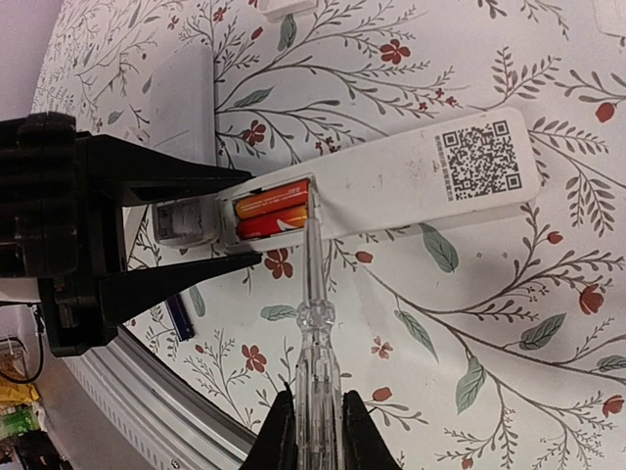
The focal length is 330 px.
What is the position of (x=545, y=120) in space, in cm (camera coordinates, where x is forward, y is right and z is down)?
(11.2, 9.7, -4.7)

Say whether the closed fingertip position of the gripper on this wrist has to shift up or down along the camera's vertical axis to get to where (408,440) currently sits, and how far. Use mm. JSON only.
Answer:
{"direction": "down", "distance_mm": 54}

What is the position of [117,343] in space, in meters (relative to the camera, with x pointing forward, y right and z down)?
(0.274, -0.191, 0.107)

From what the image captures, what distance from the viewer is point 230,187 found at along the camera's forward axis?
16.4 cm

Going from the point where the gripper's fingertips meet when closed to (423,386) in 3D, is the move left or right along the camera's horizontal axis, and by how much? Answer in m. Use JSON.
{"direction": "right", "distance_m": 0.050}

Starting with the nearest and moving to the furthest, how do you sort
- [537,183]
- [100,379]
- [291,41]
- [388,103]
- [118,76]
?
1. [537,183]
2. [388,103]
3. [291,41]
4. [118,76]
5. [100,379]

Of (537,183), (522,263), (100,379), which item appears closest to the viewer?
(537,183)

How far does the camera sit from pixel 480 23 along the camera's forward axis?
0.393 ft

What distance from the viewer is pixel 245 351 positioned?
0.192 m

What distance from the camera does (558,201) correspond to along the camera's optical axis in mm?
111

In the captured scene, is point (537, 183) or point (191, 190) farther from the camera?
point (191, 190)

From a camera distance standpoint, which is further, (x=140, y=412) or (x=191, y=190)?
(x=140, y=412)

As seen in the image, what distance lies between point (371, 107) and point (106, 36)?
13.24 inches

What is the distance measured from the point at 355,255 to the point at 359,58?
0.097m

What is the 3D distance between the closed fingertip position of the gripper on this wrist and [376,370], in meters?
0.068

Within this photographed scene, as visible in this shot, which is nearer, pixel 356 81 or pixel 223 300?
pixel 356 81

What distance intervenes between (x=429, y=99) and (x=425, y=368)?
12.3cm

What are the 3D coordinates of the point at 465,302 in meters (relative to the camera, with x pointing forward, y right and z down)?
(0.132, 0.065, 0.030)

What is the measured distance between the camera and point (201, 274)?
0.458ft

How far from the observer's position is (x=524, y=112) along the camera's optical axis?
11.6 cm

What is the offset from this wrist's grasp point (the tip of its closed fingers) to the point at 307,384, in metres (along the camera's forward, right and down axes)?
(-0.005, -0.003, -0.010)

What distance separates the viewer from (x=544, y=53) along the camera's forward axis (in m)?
0.108

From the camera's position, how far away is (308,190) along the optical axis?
142mm

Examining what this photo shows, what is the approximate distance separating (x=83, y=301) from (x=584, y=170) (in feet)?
0.687

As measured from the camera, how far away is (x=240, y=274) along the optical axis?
0.190m

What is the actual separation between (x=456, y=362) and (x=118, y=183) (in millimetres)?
167
